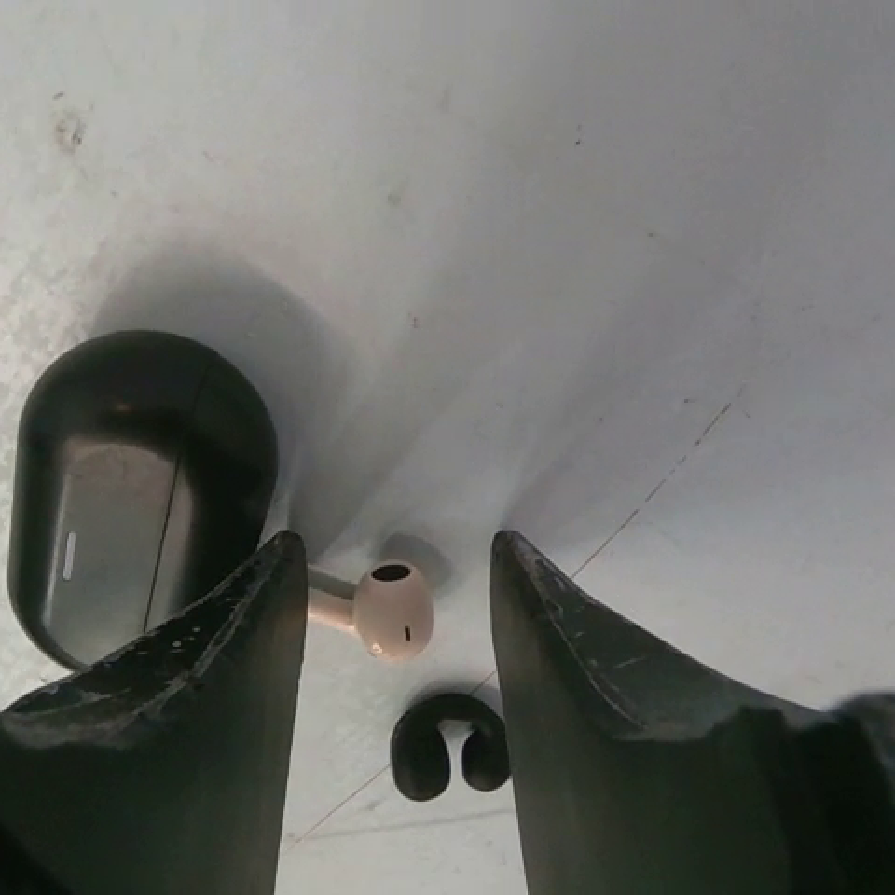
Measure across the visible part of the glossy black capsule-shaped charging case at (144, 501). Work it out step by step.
Physical size ≈ 3.8 cm
Endpoints: (16, 491), (267, 511)
Size in the image = √((267 - 16)² + (511 - 491)²) = 252 px
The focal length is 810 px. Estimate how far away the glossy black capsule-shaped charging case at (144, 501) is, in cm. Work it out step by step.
Distance = focal length · physical size / size in the image = 810 · 3.8 / 252 = 12.2 cm
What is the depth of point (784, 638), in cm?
16.2
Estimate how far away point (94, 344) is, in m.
0.116
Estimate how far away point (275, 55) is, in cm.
10.7
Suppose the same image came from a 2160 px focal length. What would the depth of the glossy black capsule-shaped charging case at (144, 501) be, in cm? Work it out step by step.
Distance = focal length · physical size / size in the image = 2160 · 3.8 / 252 = 32.6 cm
